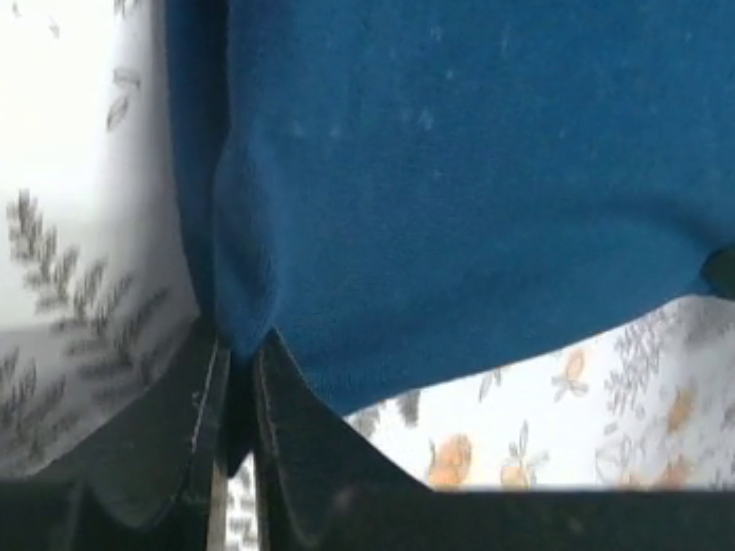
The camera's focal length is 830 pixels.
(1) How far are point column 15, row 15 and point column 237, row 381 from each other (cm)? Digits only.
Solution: 6.7
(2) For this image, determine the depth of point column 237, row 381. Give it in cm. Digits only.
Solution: 13.7
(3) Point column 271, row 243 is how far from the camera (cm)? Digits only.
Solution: 14.5
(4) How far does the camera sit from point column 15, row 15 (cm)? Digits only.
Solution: 11.1
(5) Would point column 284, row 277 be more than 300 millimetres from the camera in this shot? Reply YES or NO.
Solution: NO
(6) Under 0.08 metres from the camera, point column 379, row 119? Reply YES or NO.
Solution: NO
